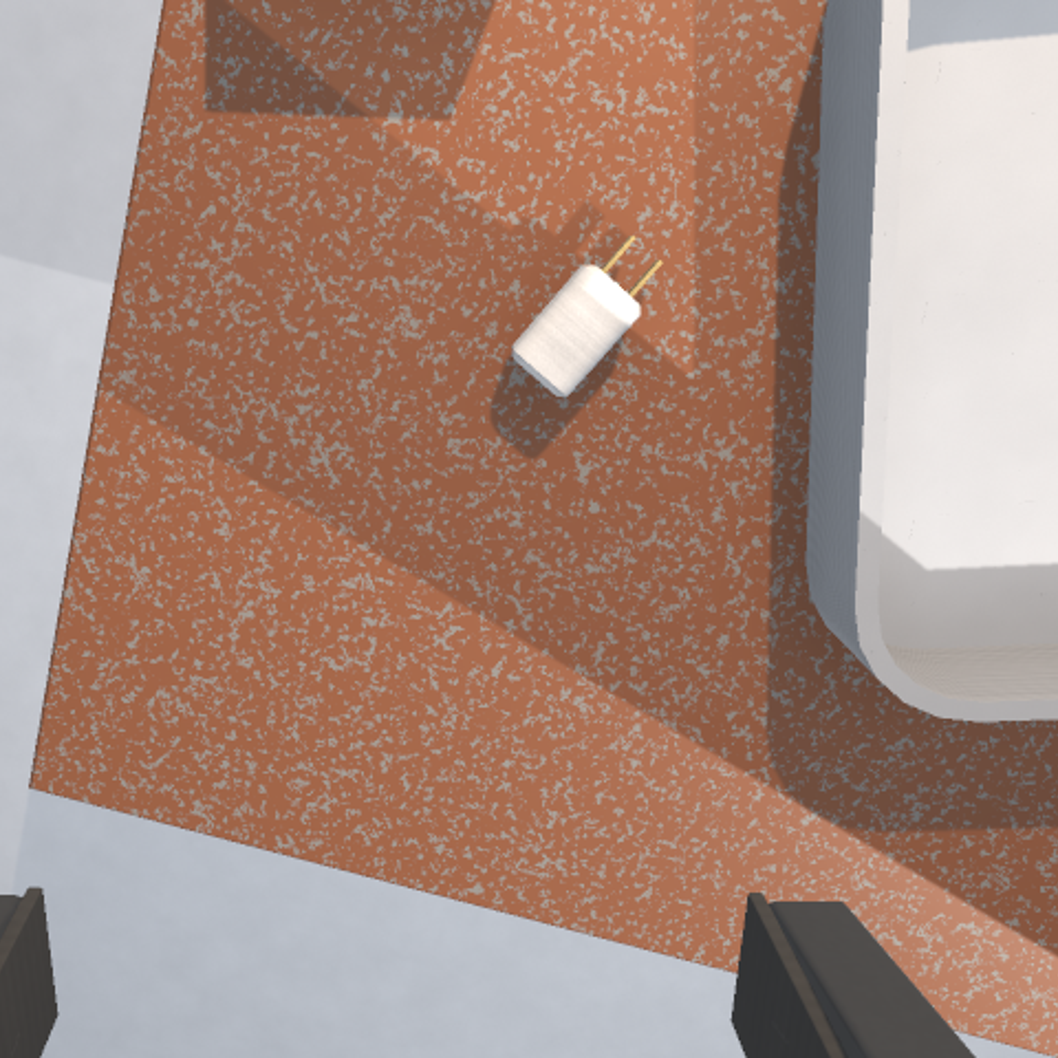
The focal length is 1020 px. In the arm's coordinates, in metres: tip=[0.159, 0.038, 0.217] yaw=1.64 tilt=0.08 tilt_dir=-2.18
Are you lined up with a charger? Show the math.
Charger: pixel (578, 327)
Going straight down, the gripper lands at: (447, 428)
Offset right in the picture ≈ 0.045 m
Offset up in the picture ≈ 0.041 m
Picture right, in the arm's axes = (cos(yaw), sin(yaw)) = (cos(1.64), sin(1.64)) = (-0.069, 0.998)
Picture up, in the arm's axes = (-sin(yaw), cos(yaw)) = (-0.998, -0.069)
Move = offset right × picture right + offset up × picture up = 0.045 × (-0.069, 0.998) + 0.041 × (-0.998, -0.069) = (-0.044, 0.042) m
Goal = tip + move = (0.159, 0.038) + (-0.044, 0.042) = (0.115, 0.080) m
Distance to move = √((-0.044)² + 0.042²) = 0.061 m
Lined up (within 0.02 m)? 0.061 ≥ 0.02, so no
